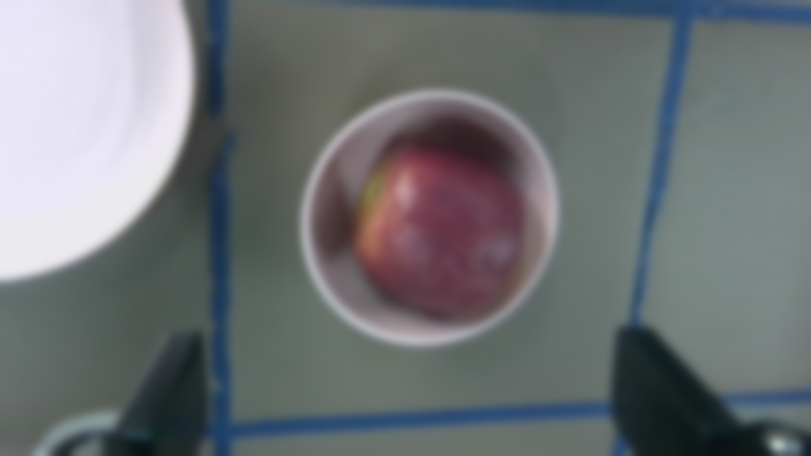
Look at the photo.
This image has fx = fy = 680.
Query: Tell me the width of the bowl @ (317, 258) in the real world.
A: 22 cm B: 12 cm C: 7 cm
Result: B
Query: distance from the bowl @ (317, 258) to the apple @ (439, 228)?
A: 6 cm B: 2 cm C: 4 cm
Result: A
